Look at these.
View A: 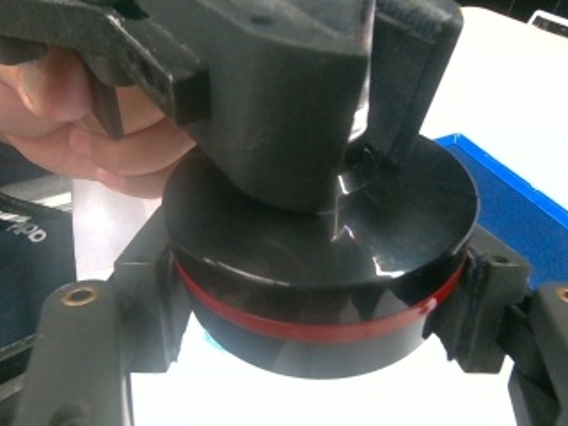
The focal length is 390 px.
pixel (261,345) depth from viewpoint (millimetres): 74
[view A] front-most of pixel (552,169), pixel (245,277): pixel (245,277)
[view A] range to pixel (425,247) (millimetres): 66
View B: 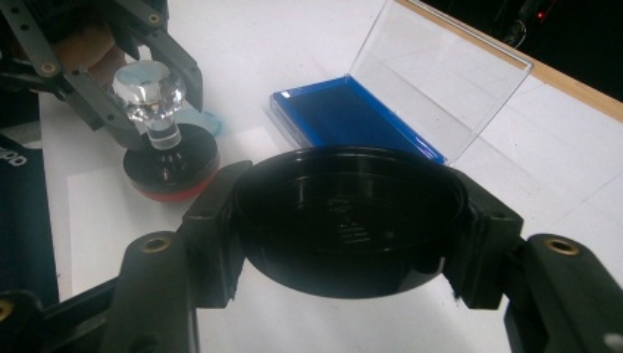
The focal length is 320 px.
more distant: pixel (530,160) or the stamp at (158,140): pixel (530,160)
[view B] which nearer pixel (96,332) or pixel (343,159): pixel (96,332)
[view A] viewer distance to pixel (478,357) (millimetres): 81
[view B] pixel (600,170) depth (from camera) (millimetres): 273
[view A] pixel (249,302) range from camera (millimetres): 67
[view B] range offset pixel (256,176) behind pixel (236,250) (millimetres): 30
